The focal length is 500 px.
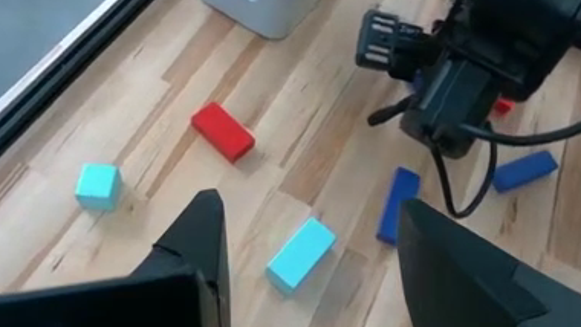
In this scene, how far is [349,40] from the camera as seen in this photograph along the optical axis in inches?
22.63

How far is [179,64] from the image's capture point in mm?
527

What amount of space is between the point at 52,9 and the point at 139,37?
1263mm

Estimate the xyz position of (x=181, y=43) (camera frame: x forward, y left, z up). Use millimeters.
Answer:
(541, 119, 132)

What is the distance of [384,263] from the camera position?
1.499ft

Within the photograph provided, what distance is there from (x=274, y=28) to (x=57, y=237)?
11.78 inches

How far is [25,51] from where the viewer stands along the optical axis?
4.950ft

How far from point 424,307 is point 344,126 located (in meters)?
0.438

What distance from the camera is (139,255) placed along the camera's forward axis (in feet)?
1.420

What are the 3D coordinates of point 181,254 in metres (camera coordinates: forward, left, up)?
(0.074, 0.016, -0.013)

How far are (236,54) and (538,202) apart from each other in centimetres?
35.9

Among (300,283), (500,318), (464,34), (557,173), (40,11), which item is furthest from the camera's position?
(40,11)

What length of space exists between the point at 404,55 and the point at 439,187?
0.513 feet

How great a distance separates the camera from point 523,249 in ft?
1.573

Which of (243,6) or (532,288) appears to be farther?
(243,6)

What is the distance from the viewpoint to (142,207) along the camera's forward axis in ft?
1.484

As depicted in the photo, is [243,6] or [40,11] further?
[40,11]

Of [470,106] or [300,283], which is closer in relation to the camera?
[470,106]

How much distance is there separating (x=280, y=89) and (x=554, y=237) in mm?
319

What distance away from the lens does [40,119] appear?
18.85 inches

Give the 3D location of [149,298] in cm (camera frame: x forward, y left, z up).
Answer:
(4.3, 1.2, -1.1)

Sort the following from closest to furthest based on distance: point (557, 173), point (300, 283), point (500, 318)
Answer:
point (500, 318) → point (300, 283) → point (557, 173)

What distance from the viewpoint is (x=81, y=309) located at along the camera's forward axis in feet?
0.137
